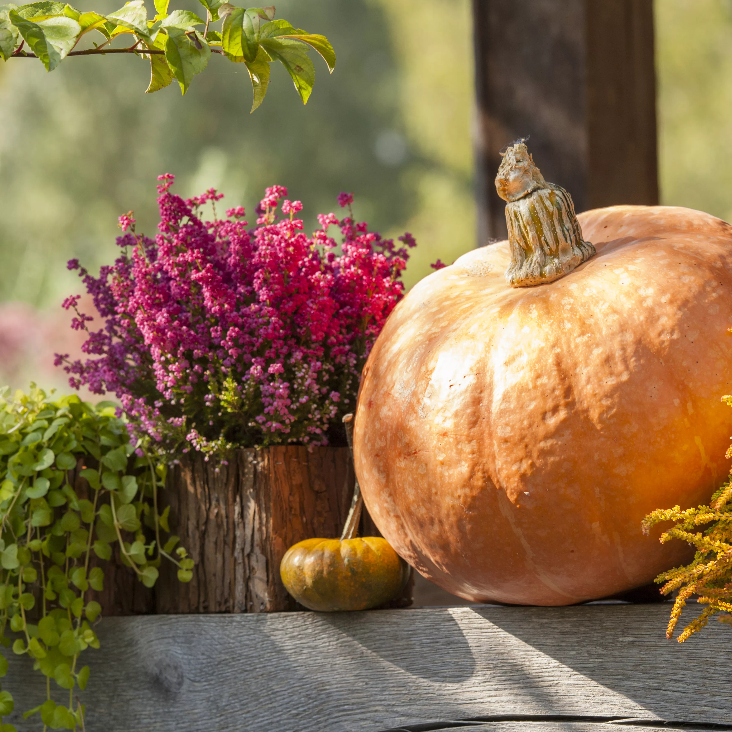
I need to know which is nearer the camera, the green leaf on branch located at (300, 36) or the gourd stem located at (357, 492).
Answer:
Out of the green leaf on branch located at (300, 36) and the gourd stem located at (357, 492), closest to the camera is the green leaf on branch.
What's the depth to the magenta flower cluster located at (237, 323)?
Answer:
The distance from the camera to the magenta flower cluster located at (237, 323) is 93.2 cm.
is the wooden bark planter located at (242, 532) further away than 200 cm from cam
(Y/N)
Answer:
N
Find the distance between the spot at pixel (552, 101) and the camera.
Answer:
From the look of it, the spot at pixel (552, 101) is 128.0 cm from the camera.
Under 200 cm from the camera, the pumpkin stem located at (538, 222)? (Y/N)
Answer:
Y
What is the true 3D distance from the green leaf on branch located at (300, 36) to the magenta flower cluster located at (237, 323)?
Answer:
Going straight from the green leaf on branch located at (300, 36) to the magenta flower cluster located at (237, 323) covers 24.0 cm.
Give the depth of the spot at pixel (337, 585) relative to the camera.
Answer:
Looking through the camera, the spot at pixel (337, 585) is about 85.8 cm away.
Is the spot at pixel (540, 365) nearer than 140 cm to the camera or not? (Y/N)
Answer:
Y
